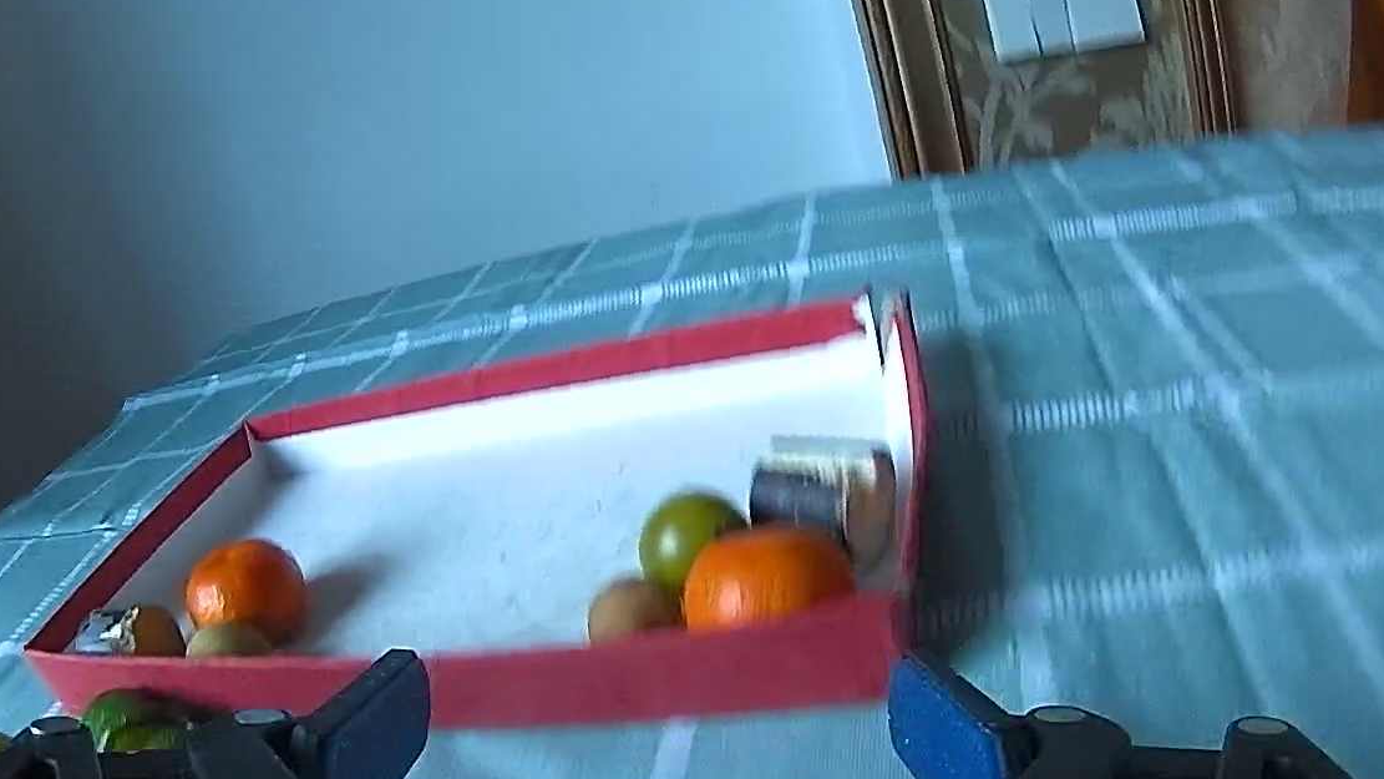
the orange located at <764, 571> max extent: 41 millimetres.
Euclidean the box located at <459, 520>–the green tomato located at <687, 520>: 130 millimetres.
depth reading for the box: 358 millimetres.
